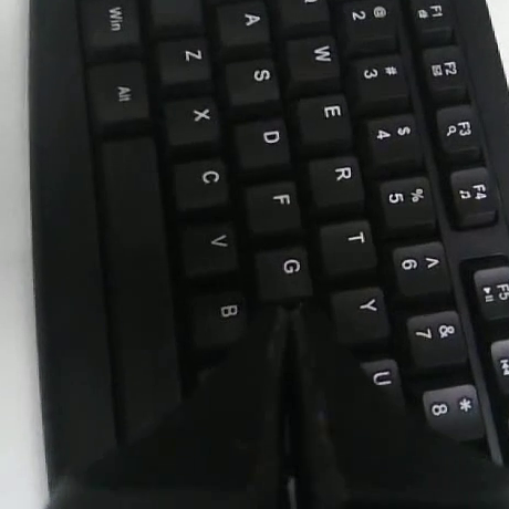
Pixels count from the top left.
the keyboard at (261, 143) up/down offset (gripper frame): 4.0 centimeters up.
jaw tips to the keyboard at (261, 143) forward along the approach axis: 5.4 centimeters.
